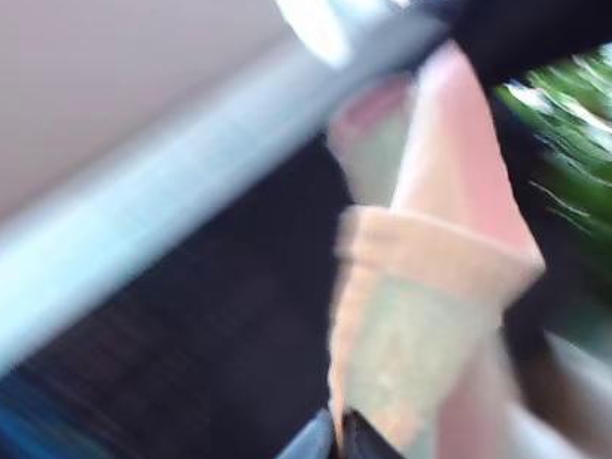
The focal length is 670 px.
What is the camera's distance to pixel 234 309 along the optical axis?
1.213 feet

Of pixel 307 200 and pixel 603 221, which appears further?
pixel 603 221

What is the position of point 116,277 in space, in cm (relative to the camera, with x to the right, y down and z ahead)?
(-9.4, 2.4, 33.7)

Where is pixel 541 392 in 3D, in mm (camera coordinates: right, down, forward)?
(225, 156, 632)

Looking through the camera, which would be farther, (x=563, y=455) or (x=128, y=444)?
(x=563, y=455)

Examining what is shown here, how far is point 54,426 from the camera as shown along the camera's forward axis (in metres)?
0.308

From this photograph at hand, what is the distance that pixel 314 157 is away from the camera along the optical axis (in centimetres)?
41.4

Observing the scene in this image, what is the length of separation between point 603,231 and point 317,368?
0.409m

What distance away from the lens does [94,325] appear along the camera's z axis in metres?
0.326

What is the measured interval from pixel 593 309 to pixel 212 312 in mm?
479

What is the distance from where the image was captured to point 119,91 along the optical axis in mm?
431

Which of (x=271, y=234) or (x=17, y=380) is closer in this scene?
(x=17, y=380)

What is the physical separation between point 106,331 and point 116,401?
0.035 metres

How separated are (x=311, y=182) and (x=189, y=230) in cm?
8.7

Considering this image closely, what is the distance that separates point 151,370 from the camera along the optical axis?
0.338 metres

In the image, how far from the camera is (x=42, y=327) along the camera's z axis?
0.317 meters

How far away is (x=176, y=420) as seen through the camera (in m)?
0.342
